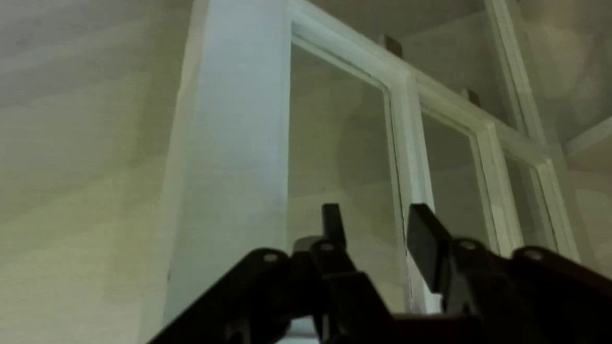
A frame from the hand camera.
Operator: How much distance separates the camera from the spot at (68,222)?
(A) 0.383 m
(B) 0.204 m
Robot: (A)
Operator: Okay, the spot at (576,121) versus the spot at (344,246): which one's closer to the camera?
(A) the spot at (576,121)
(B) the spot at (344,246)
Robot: (B)
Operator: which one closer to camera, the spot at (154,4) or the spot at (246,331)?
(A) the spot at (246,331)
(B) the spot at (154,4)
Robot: (A)
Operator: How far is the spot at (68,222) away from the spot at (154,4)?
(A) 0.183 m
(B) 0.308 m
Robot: (B)
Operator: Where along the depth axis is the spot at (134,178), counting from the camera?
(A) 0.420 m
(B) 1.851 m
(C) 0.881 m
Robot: (A)
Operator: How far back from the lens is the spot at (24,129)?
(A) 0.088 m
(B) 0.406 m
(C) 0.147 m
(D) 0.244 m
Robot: (B)
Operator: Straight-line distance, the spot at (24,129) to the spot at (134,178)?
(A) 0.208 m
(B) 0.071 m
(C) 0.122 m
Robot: (C)
